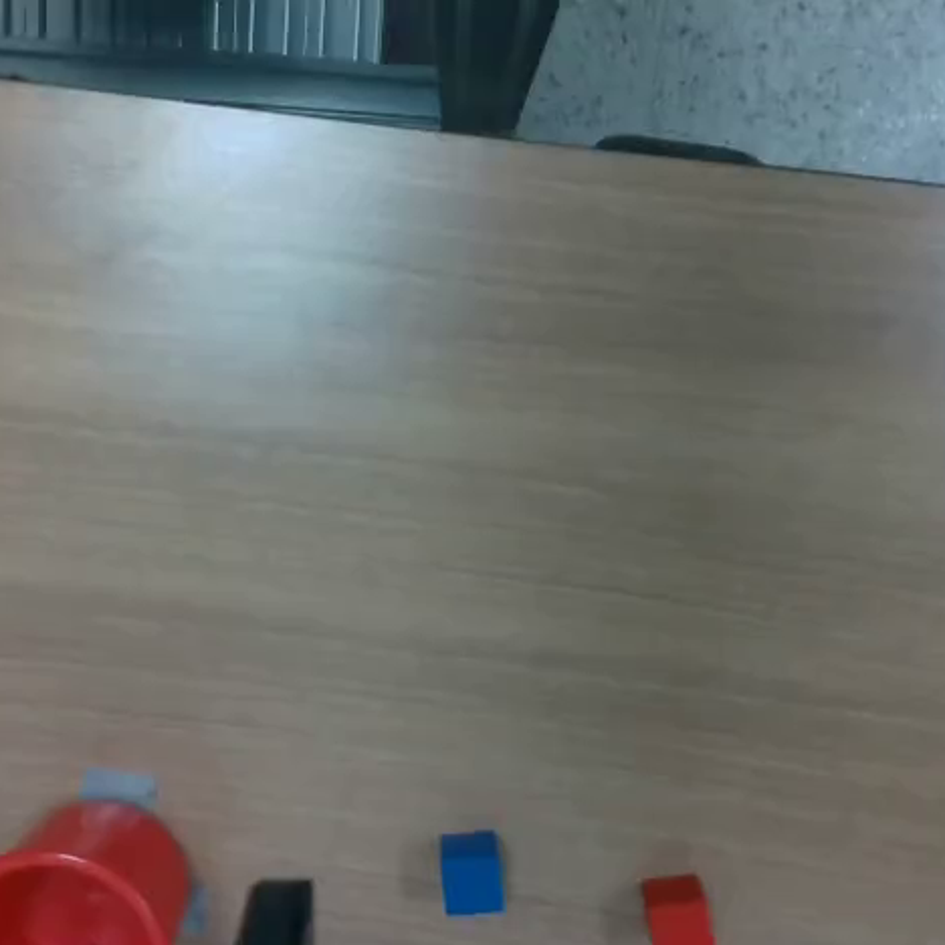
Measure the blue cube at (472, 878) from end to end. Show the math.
Physical size ≈ 3.3 cm
Edges: (468, 834), (476, 912)
Size in pixels = sqrt((476 - 468)^2 + (912 - 834)^2) = 78 px
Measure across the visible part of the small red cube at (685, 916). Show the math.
Physical size ≈ 2.7 cm
Edges: (646, 921), (710, 913)
Size in pixels = sqrt((710 - 646)^2 + (921 - 913)^2) = 64 px
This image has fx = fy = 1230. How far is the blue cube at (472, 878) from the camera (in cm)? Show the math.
Depth = focal length * physical size / size in pixels = 1230 * 3.3 / 78 = 52.0 cm
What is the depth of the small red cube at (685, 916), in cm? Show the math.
Depth = focal length * physical size / size in pixels = 1230 * 2.7 / 64 = 51.9 cm
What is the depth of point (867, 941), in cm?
55.2
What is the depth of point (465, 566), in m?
0.53
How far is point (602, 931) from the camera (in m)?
0.56
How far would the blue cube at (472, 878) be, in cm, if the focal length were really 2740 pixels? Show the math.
Depth = focal length * physical size / size in pixels = 2740 * 3.3 / 78 = 115.9 cm
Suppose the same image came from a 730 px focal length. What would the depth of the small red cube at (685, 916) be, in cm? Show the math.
Depth = focal length * physical size / size in pixels = 730 * 2.7 / 64 = 30.8 cm
